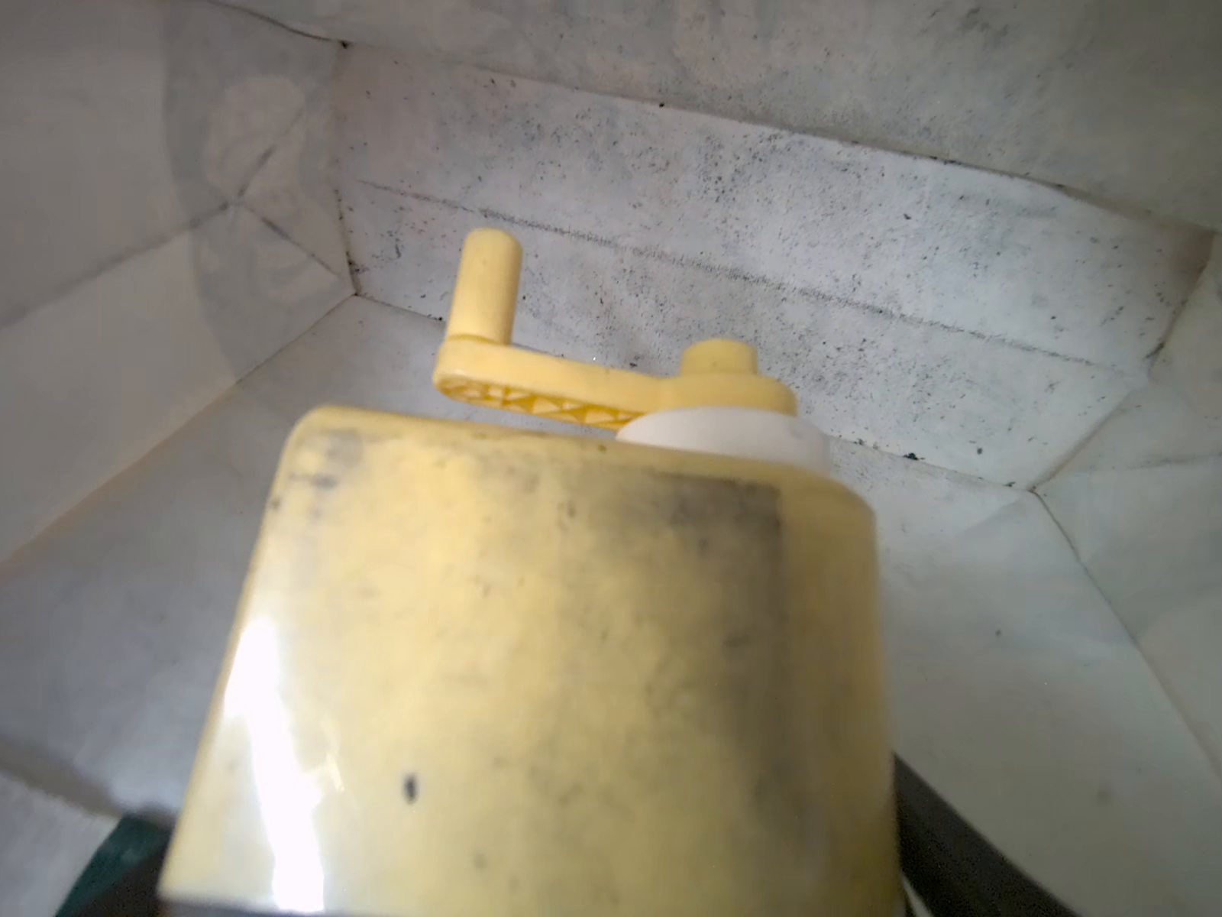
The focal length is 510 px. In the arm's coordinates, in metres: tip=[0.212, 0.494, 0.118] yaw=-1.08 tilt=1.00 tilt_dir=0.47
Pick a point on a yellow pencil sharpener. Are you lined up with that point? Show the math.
Yellow pencil sharpener: at (544, 633)
Going straight down, the gripper lands at: (565, 741)
Error right in the picture ≈ -0.004 m
Error up in the picture ≈ 0.008 m
Picture right, in the arm's axes = (cos(yaw), sin(yaw)) = (cos(-1.08), sin(-1.08)) = (0.471, -0.882)
Picture up, in the arm's axes = (-sin(yaw), cos(yaw)) = (0.882, 0.471)
Move = error right × picture right + error up × picture up = -0.004 × (0.471, -0.882) + 0.008 × (0.882, 0.471) = (0.005, 0.007) m
New position = tip + move = (0.212, 0.494) + (0.005, 0.007) = (0.217, 0.501) m
Distance to move = √(0.005² + 0.007²) = 0.009 m
Lined up (within 0.02 m)? 0.009 < 0.02, so yes
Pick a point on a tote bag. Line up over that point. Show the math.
Tote bag: at (860, 280)
Going straight down, the gripper lands at: (565, 741)
Error right in the picture ≈ 0.121 m
Error up in the picture ≈ 0.158 m
Picture right, in the arm's axes = (cos(yaw), sin(yaw)) = (cos(-1.08), sin(-1.08)) = (0.471, -0.882)
Picture up, in the arm's axes = (-sin(yaw), cos(yaw)) = (0.882, 0.471)
Move = error right × picture right + error up × picture up = 0.121 × (0.471, -0.882) + 0.158 × (0.882, 0.471) = (0.196, -0.032) m
New position = tip + move = (0.212, 0.494) + (0.196, -0.032) = (0.408, 0.462) m
Distance to move = √(0.196² + (-0.032)²) = 0.199 m
Lined up to begin with (within 0.02 m)? 0.199 ≥ 0.02, so no
